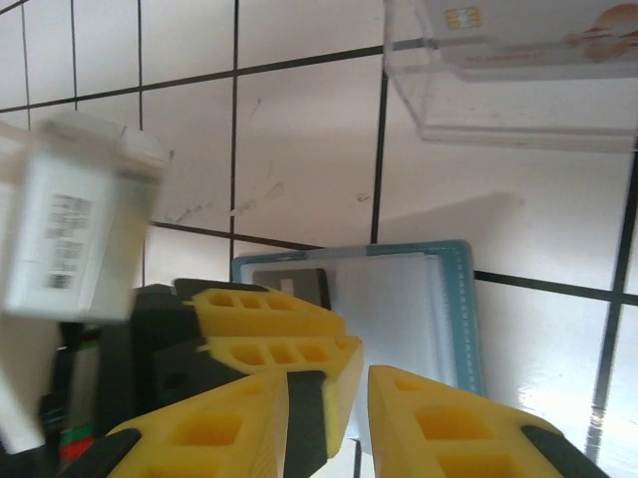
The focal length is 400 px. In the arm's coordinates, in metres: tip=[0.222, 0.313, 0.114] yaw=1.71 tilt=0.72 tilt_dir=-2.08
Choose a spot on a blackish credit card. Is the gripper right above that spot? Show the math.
Blackish credit card: at (299, 282)
Where the gripper would land: (449, 311)
Error right in the picture ≈ -0.080 m
Error up in the picture ≈ 0.007 m
Picture right, in the arm's axes = (cos(yaw), sin(yaw)) = (cos(1.71), sin(1.71)) = (-0.139, 0.990)
Picture up, in the arm's axes = (-sin(yaw), cos(yaw)) = (-0.990, -0.139)
Move = error right × picture right + error up × picture up = -0.080 × (-0.139, 0.990) + 0.007 × (-0.990, -0.139) = (0.004, -0.080) m
New position = tip + move = (0.222, 0.313) + (0.004, -0.080) = (0.226, 0.233) m
Length of the move = √(0.004² + (-0.080)²) = 0.080 m
Lined up (within 0.02 m)? 0.080 ≥ 0.02, so no
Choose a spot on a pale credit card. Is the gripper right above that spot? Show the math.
Pale credit card: at (518, 40)
Where the gripper would land: (449, 311)
Error right in the picture ≈ 0.025 m
Error up in the picture ≈ 0.109 m
Picture right, in the arm's axes = (cos(yaw), sin(yaw)) = (cos(1.71), sin(1.71)) = (-0.139, 0.990)
Picture up, in the arm's axes = (-sin(yaw), cos(yaw)) = (-0.990, -0.139)
Move = error right × picture right + error up × picture up = 0.025 × (-0.139, 0.990) + 0.109 × (-0.990, -0.139) = (-0.111, 0.010) m
New position = tip + move = (0.222, 0.313) + (-0.111, 0.010) = (0.111, 0.323) m
Length of the move = √((-0.111)² + 0.010²) = 0.111 m
Lined up (within 0.02 m)? 0.111 ≥ 0.02, so no
